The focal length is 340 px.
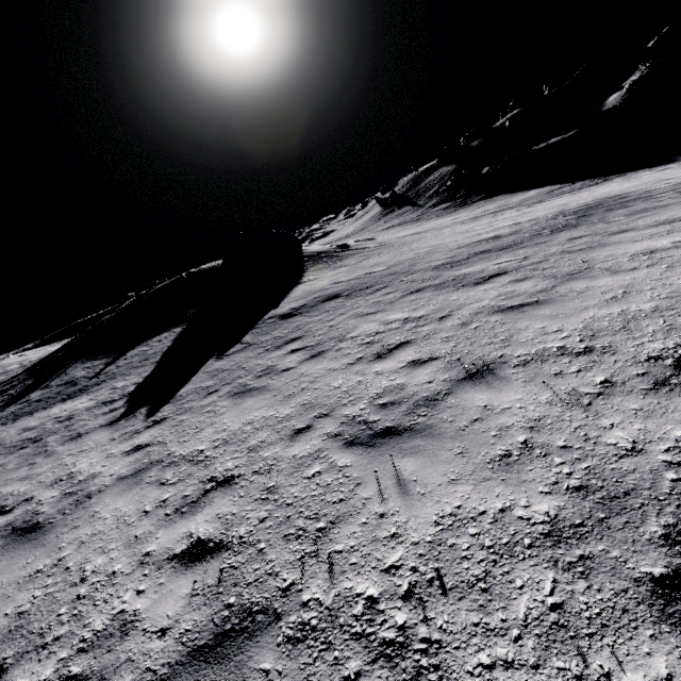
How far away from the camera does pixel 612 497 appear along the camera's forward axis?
2650 millimetres

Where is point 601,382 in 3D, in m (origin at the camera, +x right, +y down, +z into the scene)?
(2.97, 0.48, 3.88)

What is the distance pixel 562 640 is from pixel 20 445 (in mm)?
12874

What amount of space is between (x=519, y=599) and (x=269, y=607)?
1.92 m

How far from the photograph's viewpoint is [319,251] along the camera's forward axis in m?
28.8

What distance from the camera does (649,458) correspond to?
9.32ft

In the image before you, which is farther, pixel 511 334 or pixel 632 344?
pixel 511 334

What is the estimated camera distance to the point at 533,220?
54.9 feet

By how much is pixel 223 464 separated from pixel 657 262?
28.3 ft

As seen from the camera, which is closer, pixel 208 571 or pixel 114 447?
pixel 208 571

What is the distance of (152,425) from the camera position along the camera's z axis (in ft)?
25.7

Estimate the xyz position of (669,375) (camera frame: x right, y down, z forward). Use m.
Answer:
(3.50, 0.37, 3.62)

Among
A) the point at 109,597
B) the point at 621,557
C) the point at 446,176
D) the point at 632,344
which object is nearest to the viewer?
the point at 621,557

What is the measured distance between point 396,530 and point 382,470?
0.80 metres

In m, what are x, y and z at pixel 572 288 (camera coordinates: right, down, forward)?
(4.52, -1.00, 6.62)

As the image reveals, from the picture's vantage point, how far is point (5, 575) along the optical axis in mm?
4500

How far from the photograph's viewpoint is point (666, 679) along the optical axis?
5.65ft

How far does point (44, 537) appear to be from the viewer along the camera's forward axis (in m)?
5.00

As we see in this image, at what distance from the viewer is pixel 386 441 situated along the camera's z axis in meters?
4.27

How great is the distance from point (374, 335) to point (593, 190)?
25623mm

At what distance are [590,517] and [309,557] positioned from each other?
2330mm

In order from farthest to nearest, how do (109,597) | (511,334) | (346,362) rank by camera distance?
(346,362) → (511,334) → (109,597)

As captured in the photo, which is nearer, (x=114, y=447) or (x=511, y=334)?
(x=511, y=334)
